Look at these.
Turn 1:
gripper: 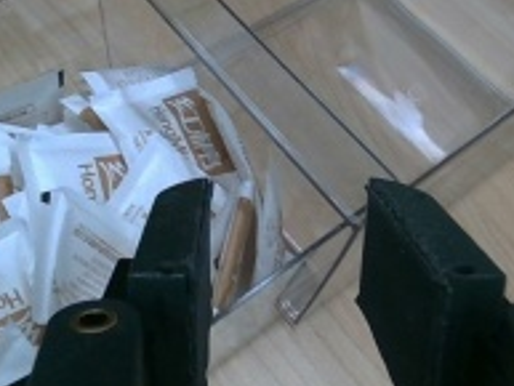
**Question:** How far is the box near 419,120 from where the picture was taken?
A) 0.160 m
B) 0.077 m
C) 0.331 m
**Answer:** C)

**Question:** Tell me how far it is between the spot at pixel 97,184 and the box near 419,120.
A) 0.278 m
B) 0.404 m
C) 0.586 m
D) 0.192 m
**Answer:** D)

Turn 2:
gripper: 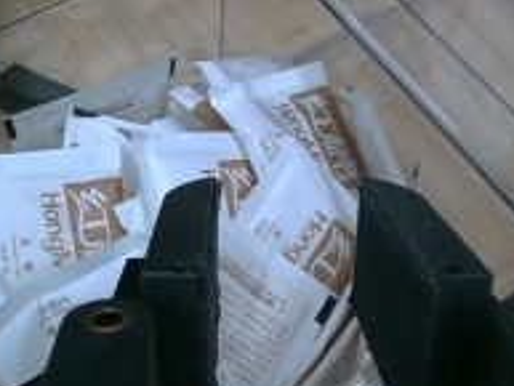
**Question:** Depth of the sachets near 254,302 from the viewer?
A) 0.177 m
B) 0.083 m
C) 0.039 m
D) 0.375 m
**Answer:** A)

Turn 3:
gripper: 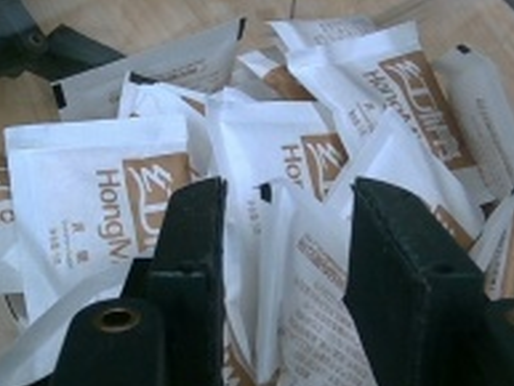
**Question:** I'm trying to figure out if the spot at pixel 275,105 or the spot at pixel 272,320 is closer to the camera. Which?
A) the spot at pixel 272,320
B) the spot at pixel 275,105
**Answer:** A)

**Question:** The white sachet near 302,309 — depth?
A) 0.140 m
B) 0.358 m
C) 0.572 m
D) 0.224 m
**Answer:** A)

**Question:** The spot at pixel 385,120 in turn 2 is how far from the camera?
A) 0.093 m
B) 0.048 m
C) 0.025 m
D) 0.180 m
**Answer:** D)

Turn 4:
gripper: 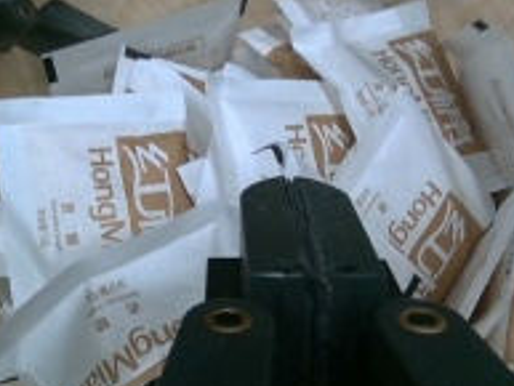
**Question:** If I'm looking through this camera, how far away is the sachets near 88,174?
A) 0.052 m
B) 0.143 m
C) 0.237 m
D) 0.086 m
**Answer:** B)

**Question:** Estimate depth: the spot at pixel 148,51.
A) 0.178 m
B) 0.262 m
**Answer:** A)

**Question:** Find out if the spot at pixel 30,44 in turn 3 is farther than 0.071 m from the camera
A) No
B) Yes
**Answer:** B)

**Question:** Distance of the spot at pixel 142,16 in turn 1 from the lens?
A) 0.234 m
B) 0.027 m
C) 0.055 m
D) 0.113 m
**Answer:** A)

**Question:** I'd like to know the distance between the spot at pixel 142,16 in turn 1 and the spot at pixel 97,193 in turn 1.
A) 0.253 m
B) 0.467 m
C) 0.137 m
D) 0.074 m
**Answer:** D)

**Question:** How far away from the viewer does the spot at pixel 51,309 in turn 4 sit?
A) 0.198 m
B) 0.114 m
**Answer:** B)

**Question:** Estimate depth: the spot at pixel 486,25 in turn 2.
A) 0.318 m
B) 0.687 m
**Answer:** A)

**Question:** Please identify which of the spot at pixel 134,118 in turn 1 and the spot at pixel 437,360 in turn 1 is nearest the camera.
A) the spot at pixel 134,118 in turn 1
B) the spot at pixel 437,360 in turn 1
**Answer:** B)

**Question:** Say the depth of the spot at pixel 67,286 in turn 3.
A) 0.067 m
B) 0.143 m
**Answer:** B)

